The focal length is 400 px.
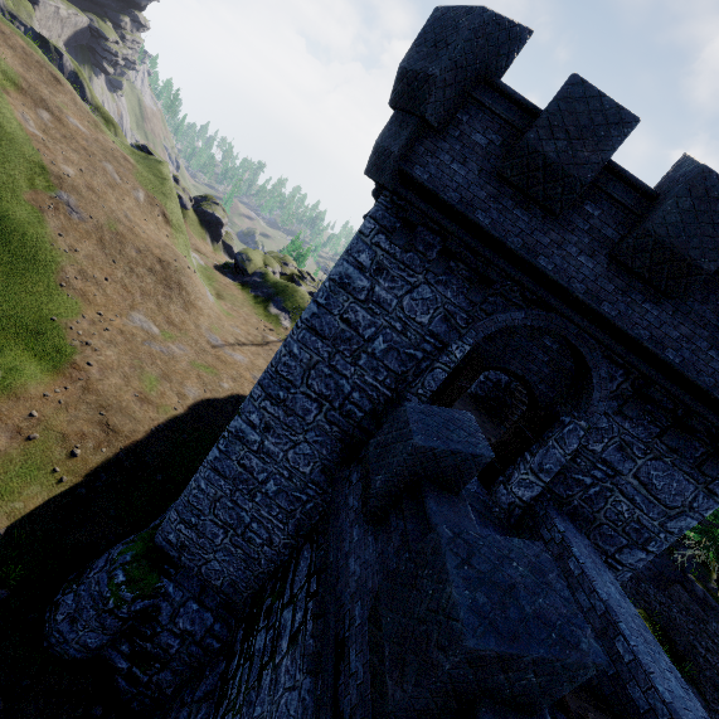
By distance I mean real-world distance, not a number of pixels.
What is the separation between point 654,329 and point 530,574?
5.75 m

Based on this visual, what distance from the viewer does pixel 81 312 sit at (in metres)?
21.6

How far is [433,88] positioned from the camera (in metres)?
6.95

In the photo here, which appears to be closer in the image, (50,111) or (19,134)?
(19,134)

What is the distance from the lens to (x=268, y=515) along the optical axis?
11.1 m

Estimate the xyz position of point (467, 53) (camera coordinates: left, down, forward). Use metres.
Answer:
(-1.86, -5.29, 6.82)

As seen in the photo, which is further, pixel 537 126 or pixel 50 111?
pixel 50 111

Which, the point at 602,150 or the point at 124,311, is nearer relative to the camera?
the point at 602,150

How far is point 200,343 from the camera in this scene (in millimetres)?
26753

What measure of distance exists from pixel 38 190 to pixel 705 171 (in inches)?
1272

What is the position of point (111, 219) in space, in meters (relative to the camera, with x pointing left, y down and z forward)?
(17.56, -9.91, 27.74)

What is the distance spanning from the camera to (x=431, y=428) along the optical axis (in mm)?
6868

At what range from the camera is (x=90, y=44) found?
6888 centimetres

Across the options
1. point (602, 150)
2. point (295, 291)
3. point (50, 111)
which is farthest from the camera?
point (295, 291)

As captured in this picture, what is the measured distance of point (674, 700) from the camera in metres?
6.00

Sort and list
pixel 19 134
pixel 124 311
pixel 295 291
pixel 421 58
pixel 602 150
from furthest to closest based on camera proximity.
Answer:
1. pixel 295 291
2. pixel 19 134
3. pixel 124 311
4. pixel 421 58
5. pixel 602 150

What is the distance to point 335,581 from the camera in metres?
7.25

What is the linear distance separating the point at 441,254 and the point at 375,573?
608 cm

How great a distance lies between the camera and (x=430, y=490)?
6479 mm

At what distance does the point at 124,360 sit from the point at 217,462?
1308cm

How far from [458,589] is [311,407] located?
6.41 meters

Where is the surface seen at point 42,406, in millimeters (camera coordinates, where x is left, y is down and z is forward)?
(12937, 1876, 16166)

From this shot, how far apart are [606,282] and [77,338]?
22522 mm
